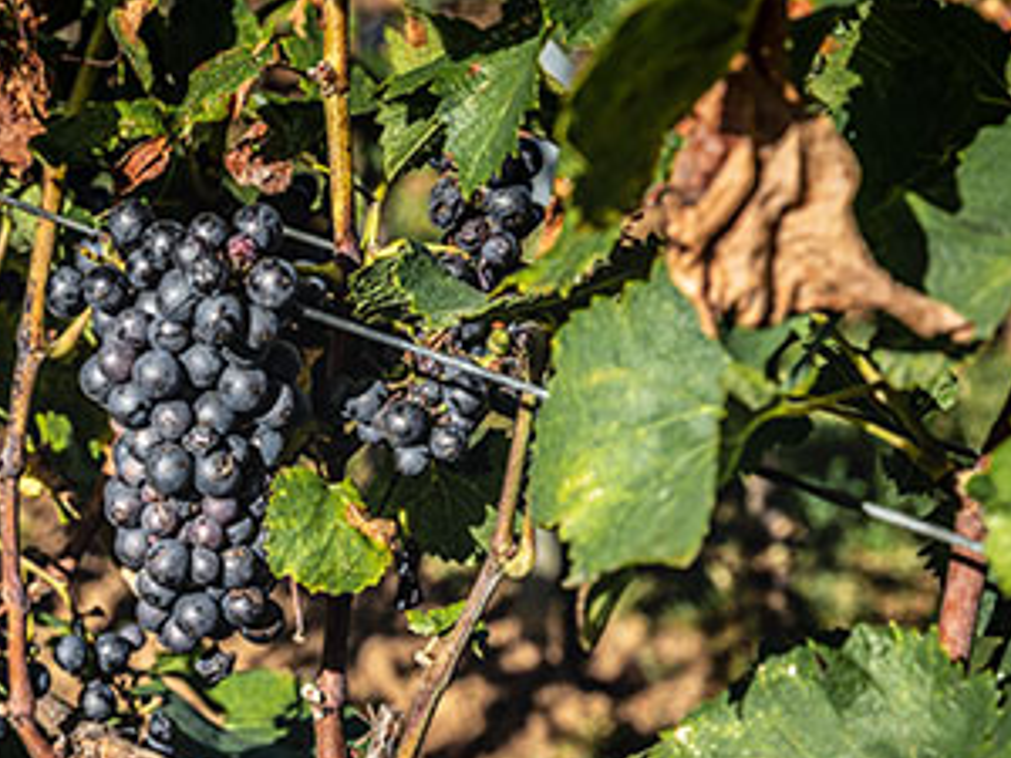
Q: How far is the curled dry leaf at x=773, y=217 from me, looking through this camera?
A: ~492 millimeters
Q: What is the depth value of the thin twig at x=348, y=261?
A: ~673 millimeters
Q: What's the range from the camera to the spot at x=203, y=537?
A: ~699 millimeters
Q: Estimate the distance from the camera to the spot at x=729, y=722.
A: ~588 millimeters
